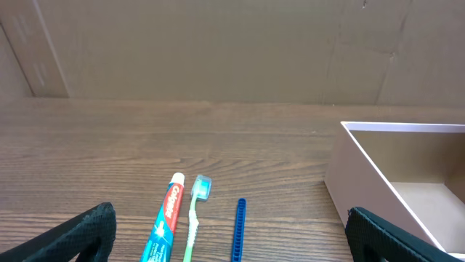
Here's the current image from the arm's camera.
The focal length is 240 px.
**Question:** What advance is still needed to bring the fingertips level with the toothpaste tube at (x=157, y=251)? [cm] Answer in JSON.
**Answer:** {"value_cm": 9.3}

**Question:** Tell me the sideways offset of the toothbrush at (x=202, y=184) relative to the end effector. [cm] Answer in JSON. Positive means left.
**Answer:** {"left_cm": 4.3}

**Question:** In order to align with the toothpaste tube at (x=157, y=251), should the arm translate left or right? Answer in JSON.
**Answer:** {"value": "left"}

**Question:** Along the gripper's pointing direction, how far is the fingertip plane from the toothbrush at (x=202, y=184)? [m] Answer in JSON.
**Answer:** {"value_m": 0.196}

